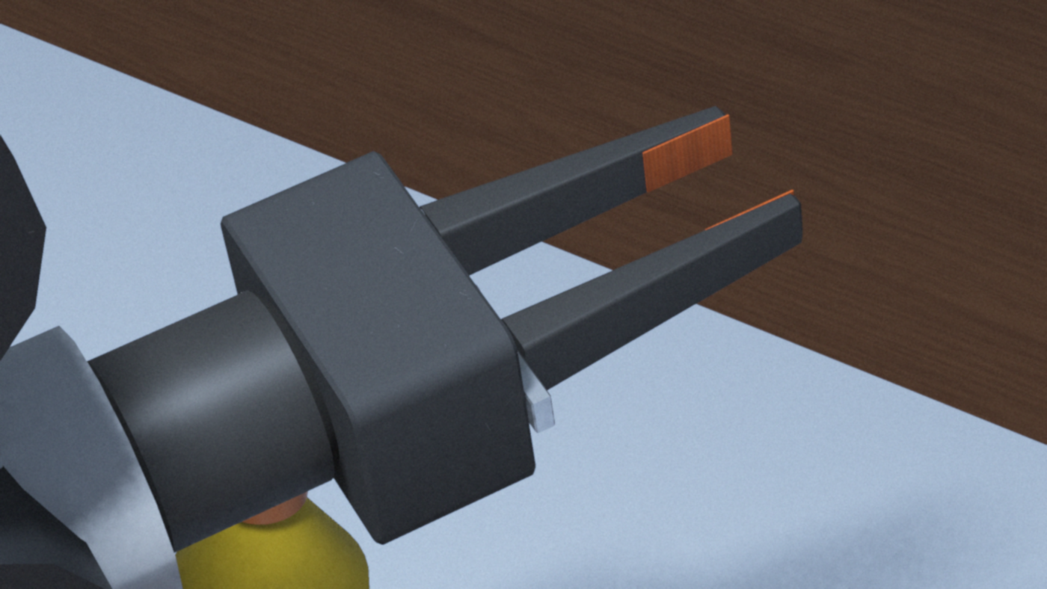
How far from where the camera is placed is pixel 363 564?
43.58 inches

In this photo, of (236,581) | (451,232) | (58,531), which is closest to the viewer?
(58,531)

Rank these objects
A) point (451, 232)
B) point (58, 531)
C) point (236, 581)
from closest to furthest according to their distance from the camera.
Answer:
point (58, 531) < point (451, 232) < point (236, 581)

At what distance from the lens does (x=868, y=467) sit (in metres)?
1.324

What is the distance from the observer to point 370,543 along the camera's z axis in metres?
1.291

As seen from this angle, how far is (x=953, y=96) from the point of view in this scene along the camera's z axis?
97.88 inches

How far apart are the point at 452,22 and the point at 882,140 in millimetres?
351

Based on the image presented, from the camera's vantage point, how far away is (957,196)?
2.400 metres

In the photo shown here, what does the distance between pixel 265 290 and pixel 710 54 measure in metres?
1.658

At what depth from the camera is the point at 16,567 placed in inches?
31.91

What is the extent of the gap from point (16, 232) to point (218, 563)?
350mm

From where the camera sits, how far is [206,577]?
1.083 meters

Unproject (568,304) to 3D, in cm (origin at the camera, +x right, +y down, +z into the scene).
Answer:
(1.2, 0.3, 89.5)

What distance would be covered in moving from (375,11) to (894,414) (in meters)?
1.271

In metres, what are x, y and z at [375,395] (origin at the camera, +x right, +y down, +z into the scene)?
(-0.038, 0.026, 0.856)

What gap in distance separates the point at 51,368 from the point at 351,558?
0.848ft

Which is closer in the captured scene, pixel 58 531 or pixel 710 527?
pixel 58 531

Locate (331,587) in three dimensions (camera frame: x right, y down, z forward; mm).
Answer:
(-63, 97, 1087)

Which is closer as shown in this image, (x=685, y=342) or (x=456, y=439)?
(x=456, y=439)

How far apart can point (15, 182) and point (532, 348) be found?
195mm

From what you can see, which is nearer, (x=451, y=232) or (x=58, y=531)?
(x=58, y=531)

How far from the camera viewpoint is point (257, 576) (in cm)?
107.5

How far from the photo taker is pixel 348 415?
85.4cm
